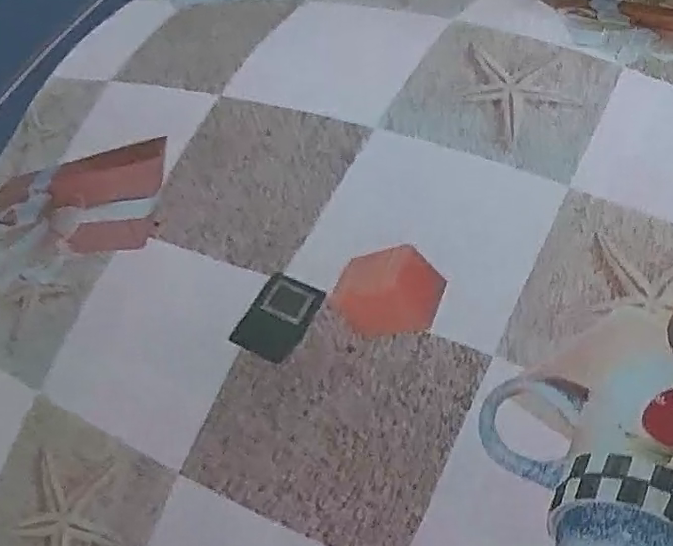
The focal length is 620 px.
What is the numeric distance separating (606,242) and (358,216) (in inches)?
2.89

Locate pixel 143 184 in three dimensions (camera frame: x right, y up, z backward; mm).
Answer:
(-72, 35, -219)

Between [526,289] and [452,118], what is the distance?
69mm

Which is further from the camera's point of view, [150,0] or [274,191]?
[150,0]

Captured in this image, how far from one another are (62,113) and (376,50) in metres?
0.143

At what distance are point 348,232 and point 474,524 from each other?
0.303ft

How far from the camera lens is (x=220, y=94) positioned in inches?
9.10

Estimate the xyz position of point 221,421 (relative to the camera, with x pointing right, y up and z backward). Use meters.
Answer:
(-0.032, -0.039, -0.163)

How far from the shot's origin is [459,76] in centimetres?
20.8

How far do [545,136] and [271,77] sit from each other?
10.5cm

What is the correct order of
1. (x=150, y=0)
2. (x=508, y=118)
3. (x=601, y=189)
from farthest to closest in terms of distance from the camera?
(x=150, y=0) > (x=508, y=118) > (x=601, y=189)

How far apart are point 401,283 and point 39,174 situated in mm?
173

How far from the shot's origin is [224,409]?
0.164m

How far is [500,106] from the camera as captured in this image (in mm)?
198

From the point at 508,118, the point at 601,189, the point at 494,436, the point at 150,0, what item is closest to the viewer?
the point at 494,436

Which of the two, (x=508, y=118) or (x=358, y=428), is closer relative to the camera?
(x=358, y=428)

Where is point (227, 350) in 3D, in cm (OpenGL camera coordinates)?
(-3.1, -2.1, -17.4)

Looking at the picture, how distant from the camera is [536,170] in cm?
18.1

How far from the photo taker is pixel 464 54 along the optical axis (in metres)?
0.214

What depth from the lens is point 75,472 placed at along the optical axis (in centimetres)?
16.7

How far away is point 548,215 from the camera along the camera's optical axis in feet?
0.564

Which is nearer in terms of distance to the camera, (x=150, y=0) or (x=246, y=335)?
(x=246, y=335)

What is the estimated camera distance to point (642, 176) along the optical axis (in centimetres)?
17.2
